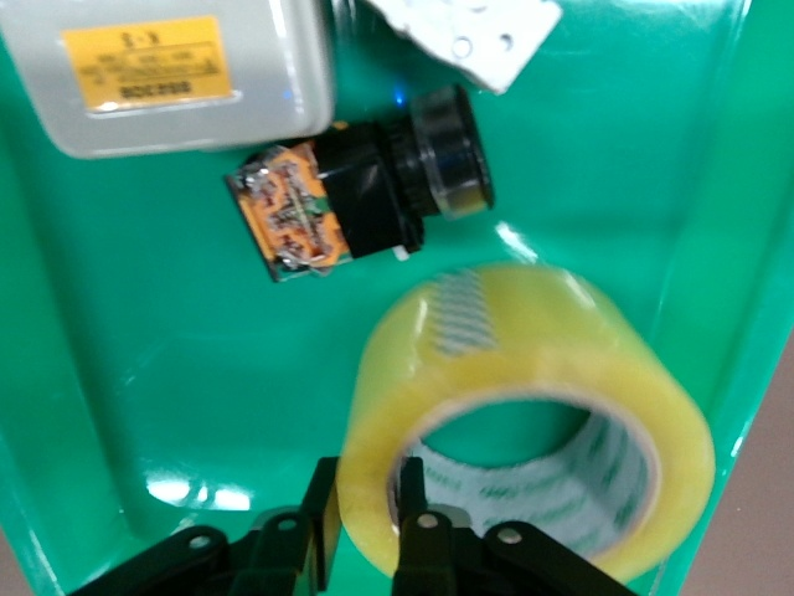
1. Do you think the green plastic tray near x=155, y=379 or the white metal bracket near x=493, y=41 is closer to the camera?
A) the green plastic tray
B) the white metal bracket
B
